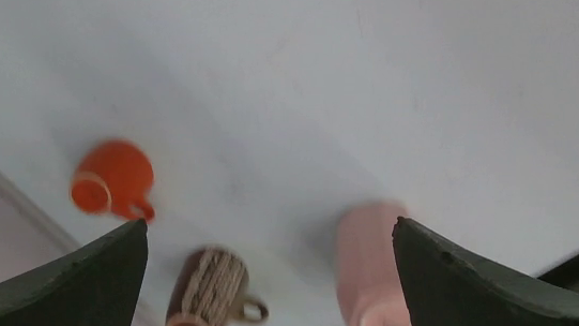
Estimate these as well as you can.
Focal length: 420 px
From the camera, which is not to the right of the other, the handle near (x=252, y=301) or the orange mug? the orange mug
Answer false or true: in the wrist camera view, the gripper is to the left of the orange mug. false
